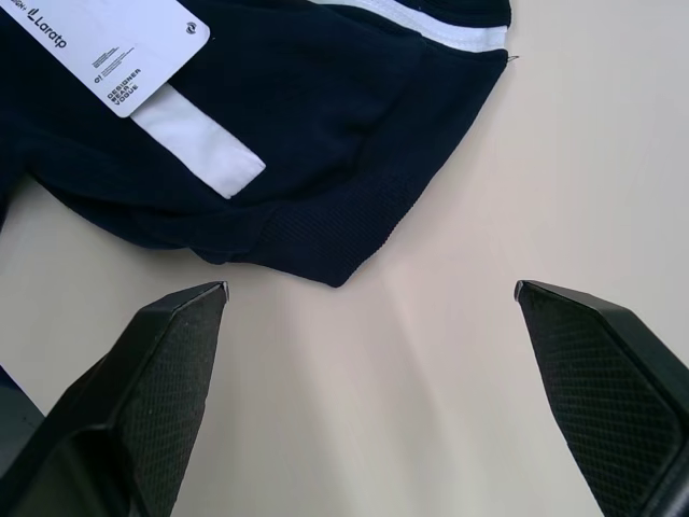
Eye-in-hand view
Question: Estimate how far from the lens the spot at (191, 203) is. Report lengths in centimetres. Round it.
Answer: Around 17 cm.

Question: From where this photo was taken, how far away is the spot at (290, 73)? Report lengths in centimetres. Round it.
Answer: I'd estimate 18 cm.

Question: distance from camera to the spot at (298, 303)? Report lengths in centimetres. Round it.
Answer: I'd estimate 19 cm.

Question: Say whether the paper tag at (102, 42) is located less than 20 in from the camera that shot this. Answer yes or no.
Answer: Yes

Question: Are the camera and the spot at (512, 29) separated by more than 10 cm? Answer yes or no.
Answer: Yes

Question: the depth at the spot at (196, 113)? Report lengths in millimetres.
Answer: I'd say 177 mm.

